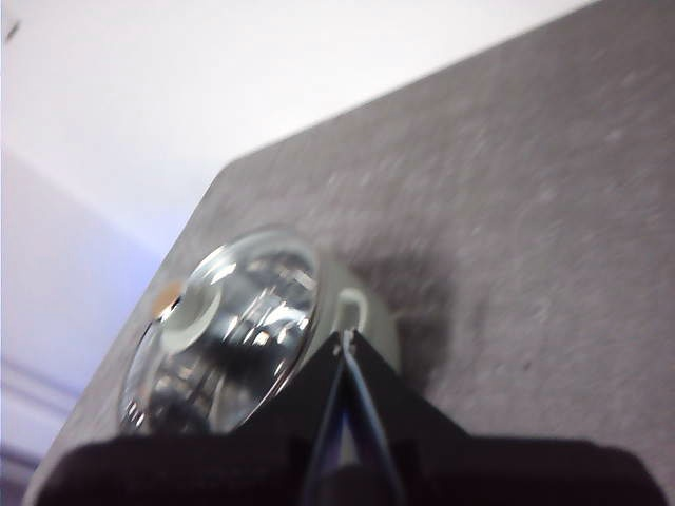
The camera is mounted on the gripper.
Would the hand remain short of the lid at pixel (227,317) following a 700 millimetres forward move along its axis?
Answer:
No.
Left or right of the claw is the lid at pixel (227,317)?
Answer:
left
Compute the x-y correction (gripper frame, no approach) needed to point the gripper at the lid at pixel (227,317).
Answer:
Left 122 millimetres, down 171 millimetres.
